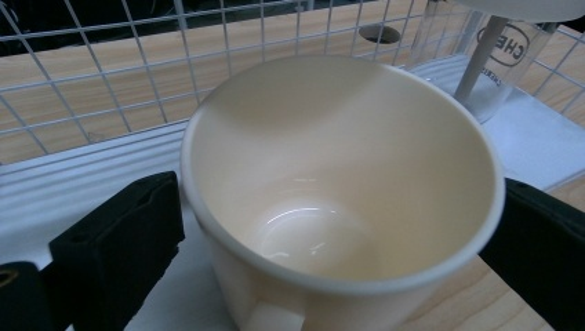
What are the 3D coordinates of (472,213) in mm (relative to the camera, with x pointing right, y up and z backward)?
(47, -12, -77)

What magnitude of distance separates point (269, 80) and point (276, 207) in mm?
66

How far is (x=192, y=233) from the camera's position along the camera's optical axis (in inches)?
6.24

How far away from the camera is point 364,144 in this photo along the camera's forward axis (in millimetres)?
122

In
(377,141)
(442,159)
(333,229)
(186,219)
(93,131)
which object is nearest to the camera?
(442,159)

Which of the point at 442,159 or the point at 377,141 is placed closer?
the point at 442,159

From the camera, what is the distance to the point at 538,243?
69mm

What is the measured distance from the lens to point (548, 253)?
6.7cm

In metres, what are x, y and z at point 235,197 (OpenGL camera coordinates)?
(-0.022, -0.012, -0.113)

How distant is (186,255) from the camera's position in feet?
0.493

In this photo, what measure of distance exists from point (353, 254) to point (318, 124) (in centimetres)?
5.8

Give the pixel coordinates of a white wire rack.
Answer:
[104,68]

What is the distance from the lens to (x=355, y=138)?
0.404ft

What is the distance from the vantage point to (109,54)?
0.967 ft

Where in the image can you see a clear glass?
(507, 53)

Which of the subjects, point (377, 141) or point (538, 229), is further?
point (377, 141)

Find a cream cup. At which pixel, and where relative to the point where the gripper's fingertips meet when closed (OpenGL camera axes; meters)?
[345,171], offset (0.014, 0.005, -0.022)

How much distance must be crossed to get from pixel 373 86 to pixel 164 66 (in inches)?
9.57

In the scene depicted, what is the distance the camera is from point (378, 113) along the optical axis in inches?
4.35

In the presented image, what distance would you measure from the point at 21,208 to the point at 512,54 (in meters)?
0.286
